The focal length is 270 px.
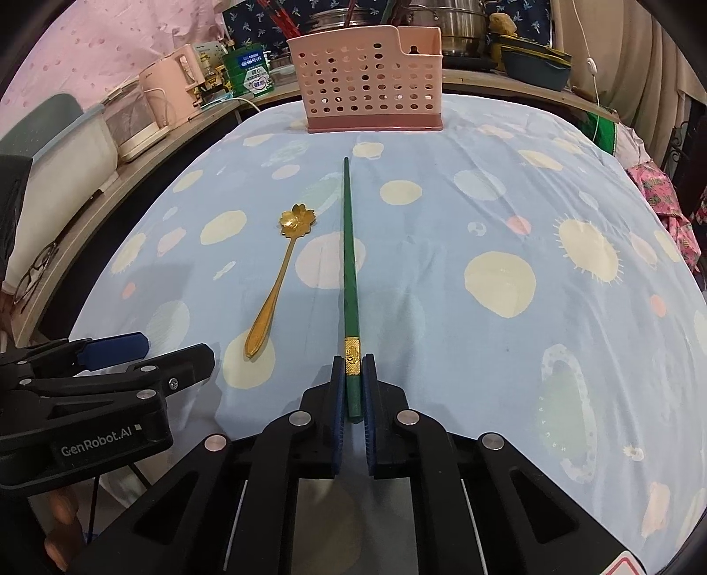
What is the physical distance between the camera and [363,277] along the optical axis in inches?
6.38

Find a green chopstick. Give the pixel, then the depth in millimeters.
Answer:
(349, 274), 158 millimeters

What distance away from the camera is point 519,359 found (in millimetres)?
118

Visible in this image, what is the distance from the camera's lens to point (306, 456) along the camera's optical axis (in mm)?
65

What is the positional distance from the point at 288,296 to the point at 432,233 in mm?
102

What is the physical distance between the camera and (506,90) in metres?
0.47

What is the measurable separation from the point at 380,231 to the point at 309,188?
0.302ft

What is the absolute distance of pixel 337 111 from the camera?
0.30 meters

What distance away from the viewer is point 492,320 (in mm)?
133

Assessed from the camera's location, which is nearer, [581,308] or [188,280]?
[581,308]

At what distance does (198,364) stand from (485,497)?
0.13 m

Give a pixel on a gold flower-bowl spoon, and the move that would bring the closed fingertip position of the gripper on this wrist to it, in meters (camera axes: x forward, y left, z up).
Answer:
[276, 283], offset (0.041, 0.051, 0.046)

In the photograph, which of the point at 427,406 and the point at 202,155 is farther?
the point at 202,155

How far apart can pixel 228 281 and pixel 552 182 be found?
0.965ft

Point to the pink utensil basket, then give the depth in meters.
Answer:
[369, 86], 0.266 meters

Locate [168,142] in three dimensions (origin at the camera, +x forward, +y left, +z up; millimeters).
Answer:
(410, 398, 328)

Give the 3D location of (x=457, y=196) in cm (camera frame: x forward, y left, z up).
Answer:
(19.6, -8.0, 8.0)

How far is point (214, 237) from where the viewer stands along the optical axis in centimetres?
21.3

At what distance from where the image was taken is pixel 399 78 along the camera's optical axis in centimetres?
24.7

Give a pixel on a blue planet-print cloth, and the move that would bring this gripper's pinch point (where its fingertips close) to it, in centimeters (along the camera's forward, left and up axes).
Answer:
[486,220], offset (4.7, -9.3, 9.2)

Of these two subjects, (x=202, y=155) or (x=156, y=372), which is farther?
(x=202, y=155)
